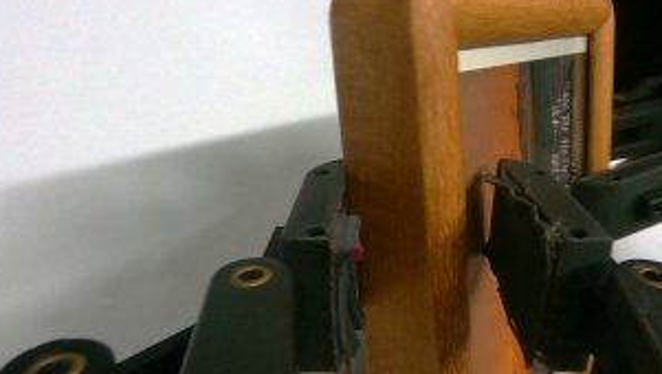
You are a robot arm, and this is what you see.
Work out which of pixel (555, 51) and pixel (313, 359) is closer to the camera. Use a full sentence.
Answer:
In the depth comparison of pixel (555, 51) and pixel (313, 359), the closer one is pixel (313, 359).
What's the range from the camera to pixel (267, 1)? [cm] Use a full sentence.
Answer:
Along the camera's viewing axis, pixel (267, 1) is 29.1 cm out.
Let me know the depth of pixel (201, 34). [cm] Use a full sentence.
Answer:
The camera sees pixel (201, 34) at a depth of 24.5 cm.
closer one? pixel (632, 342) / pixel (45, 124)
Use a full sentence.
Answer:
In this photo, of pixel (632, 342) and pixel (45, 124), the one closer to the camera is pixel (632, 342).
What's the depth to pixel (445, 201)? [cm] Use a full sentence.
Answer:
The depth at pixel (445, 201) is 8.3 cm.
